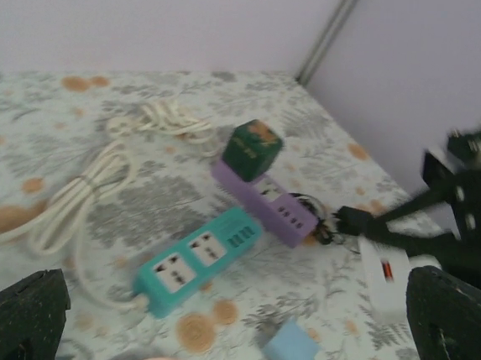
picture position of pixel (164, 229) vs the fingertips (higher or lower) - Higher.
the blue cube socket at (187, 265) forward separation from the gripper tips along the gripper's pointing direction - 22 cm.
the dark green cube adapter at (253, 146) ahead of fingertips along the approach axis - 36 cm.
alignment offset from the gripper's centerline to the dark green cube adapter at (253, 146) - 3 cm right, 11 cm down.
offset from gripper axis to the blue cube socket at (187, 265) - 5 cm left, 19 cm down.
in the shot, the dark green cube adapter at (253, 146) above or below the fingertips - Above.
